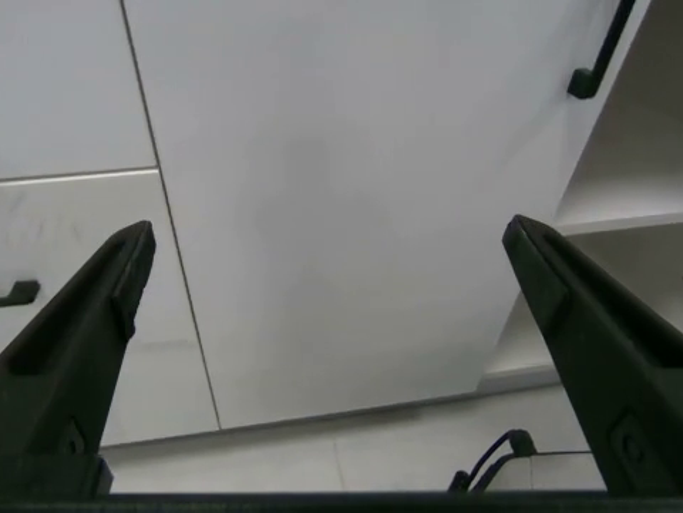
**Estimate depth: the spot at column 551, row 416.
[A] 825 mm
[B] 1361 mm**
[A]

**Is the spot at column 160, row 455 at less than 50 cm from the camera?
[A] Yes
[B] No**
[B]

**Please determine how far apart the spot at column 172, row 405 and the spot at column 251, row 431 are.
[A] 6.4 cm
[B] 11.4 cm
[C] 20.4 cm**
[C]

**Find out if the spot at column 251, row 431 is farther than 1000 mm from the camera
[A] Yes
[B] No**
[B]

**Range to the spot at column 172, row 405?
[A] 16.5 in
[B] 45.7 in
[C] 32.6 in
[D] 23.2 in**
[D]

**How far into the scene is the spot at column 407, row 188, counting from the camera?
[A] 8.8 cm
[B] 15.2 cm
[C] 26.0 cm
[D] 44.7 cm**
[D]

